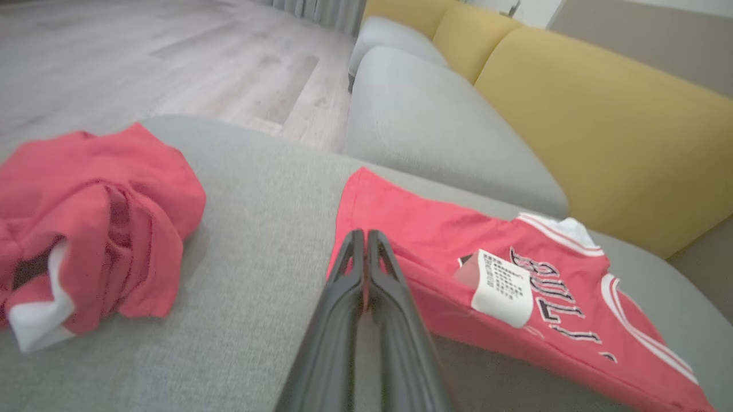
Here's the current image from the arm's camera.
Give me the depth of the garment at [424, 228]. Reply in plain English.
Roughly 0.341 m.

Give me the depth of the surface at [113, 35]. Reply in plain English.
Roughly 1.318 m.

Give me the depth of the surface at [544, 167]. Reply in plain English.
Roughly 0.814 m.

Give me the depth of the surface at [222, 339]. Reply in plain English.
Roughly 0.194 m.

Give me the depth of the surface at [280, 293]. Reply in plain English.
Roughly 0.230 m.

Give me the depth of the surface at [644, 261]. Reply in plain English.
Roughly 0.516 m.

